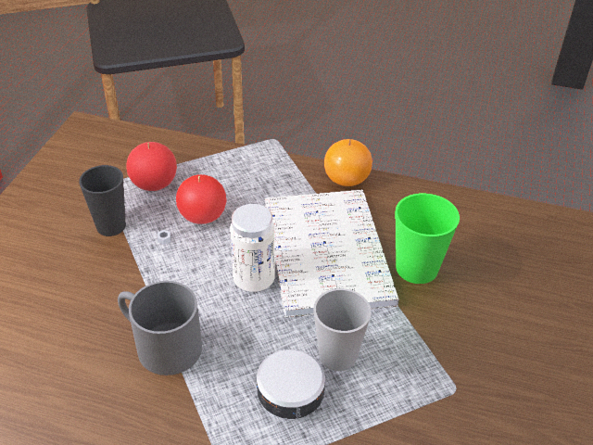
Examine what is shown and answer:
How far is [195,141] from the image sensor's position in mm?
1316

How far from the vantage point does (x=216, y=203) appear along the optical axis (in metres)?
1.121

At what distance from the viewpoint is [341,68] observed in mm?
2923

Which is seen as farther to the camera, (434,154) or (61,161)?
(434,154)

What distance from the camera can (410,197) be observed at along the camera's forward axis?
1.052m

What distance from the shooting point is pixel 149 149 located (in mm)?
1174

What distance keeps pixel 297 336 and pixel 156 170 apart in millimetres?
363

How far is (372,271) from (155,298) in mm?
313

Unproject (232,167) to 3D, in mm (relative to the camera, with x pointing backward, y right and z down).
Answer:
(-1264, -110, -94)

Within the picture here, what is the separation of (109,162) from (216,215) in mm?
258

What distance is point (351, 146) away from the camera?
1194mm

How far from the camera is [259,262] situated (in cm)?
101.4

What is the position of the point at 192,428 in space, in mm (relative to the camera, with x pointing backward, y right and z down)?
(-899, -127, 251)

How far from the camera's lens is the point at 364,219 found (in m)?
1.152

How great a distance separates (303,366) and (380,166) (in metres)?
1.622

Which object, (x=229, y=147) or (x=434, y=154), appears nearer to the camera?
(x=229, y=147)

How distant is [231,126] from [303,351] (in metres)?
1.778

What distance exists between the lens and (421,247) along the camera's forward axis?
3.328ft

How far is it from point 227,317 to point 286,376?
15.0 cm

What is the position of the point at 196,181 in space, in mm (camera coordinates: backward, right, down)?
(-1124, -152, -63)
